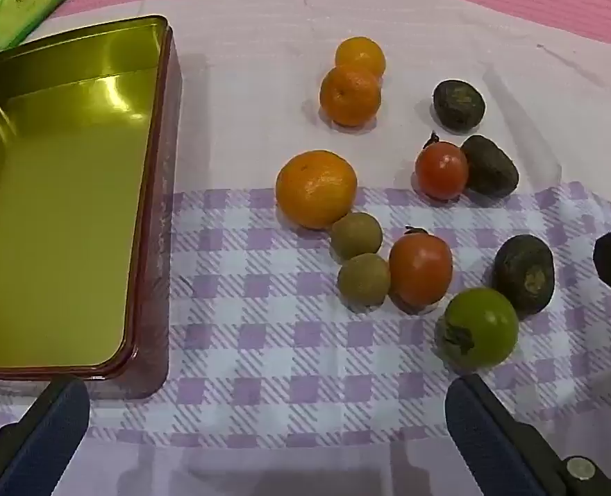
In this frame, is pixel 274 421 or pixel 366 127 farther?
pixel 366 127

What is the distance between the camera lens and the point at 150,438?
0.167m

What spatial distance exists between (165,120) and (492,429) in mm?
206

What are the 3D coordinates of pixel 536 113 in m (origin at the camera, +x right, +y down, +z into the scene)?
(0.172, -0.099, 0.273)

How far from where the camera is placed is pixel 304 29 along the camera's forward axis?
317mm

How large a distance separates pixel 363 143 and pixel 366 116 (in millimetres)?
17

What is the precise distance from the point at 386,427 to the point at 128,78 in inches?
11.12

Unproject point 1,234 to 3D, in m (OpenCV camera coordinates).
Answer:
(-0.183, -0.009, 0.212)

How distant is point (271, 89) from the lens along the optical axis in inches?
10.92

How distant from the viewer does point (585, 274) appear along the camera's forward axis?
208mm

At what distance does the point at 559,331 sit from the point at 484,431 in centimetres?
15.4

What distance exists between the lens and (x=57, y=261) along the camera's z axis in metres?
0.206

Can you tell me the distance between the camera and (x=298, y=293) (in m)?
0.205

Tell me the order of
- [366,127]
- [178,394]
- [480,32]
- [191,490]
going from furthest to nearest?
1. [480,32]
2. [366,127]
3. [178,394]
4. [191,490]

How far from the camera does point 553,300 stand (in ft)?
0.693

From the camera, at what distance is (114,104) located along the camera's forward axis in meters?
0.266

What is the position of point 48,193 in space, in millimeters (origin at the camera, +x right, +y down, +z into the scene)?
(-157, -34, 227)

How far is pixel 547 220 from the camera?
23.5cm

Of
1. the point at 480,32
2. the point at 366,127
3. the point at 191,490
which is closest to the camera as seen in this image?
the point at 191,490

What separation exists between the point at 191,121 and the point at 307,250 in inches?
4.69

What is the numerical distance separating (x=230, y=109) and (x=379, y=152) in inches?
3.89

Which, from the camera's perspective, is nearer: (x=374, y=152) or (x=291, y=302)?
(x=291, y=302)

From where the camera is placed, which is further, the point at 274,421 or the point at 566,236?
the point at 566,236
